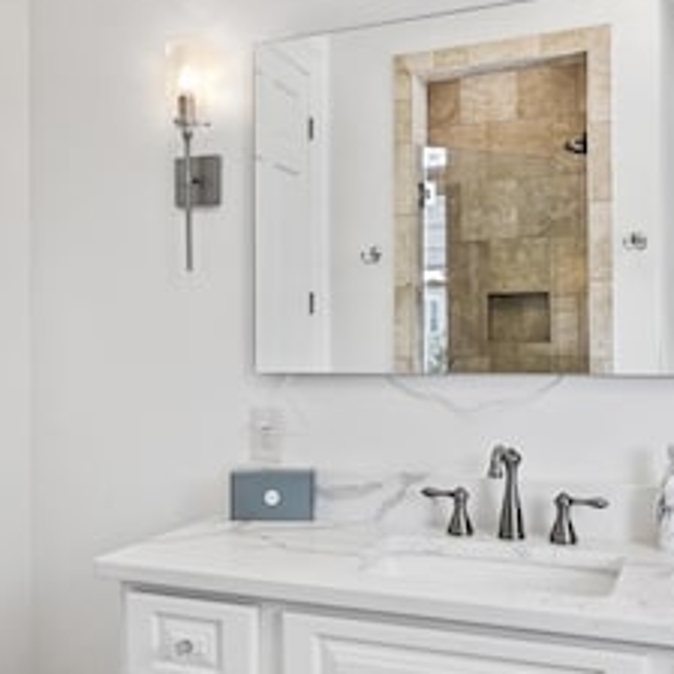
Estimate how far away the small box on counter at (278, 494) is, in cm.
218.6
